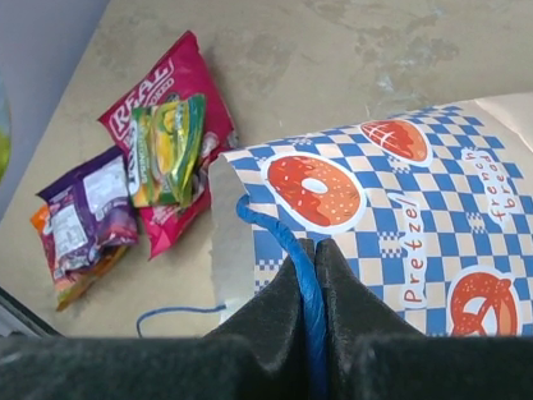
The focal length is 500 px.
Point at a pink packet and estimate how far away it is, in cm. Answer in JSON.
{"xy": [178, 77], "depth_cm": 65.0}
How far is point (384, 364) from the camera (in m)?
0.033
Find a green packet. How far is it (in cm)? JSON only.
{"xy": [166, 129], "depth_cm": 60.0}
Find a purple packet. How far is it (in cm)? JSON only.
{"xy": [87, 200], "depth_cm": 66.7}
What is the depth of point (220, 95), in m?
0.683
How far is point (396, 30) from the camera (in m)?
0.601
